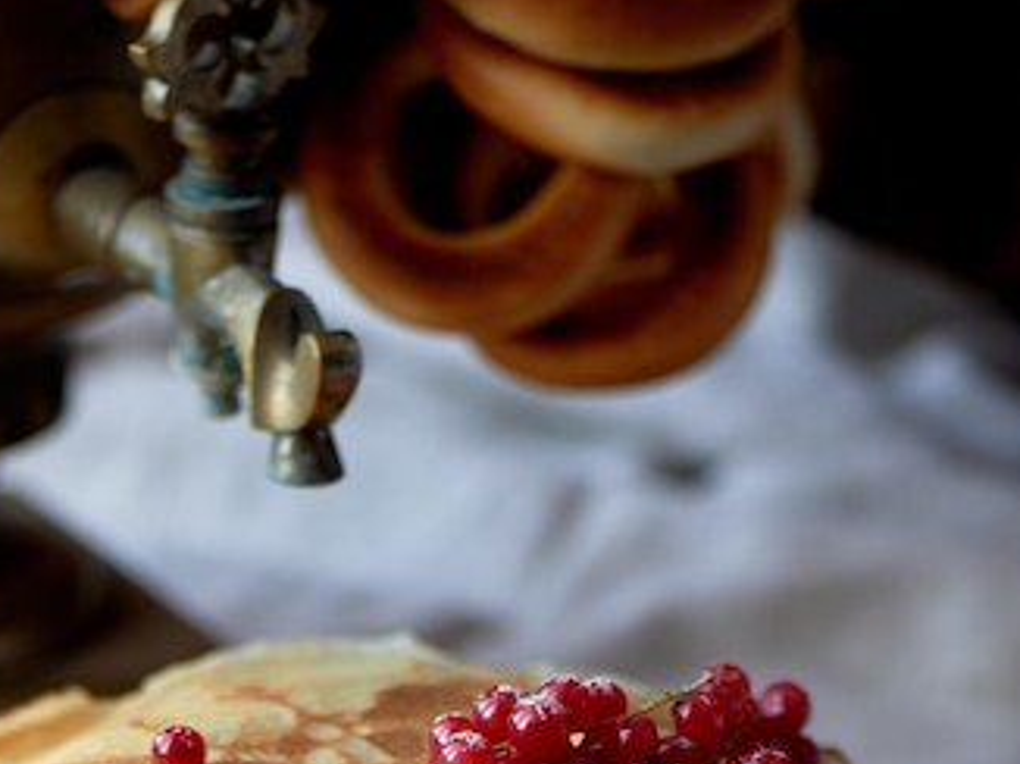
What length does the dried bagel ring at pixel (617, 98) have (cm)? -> 7.6 centimetres
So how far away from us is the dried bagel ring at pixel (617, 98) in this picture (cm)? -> 92.5 centimetres
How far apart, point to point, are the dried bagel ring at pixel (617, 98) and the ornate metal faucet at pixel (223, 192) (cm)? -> 10.9 centimetres
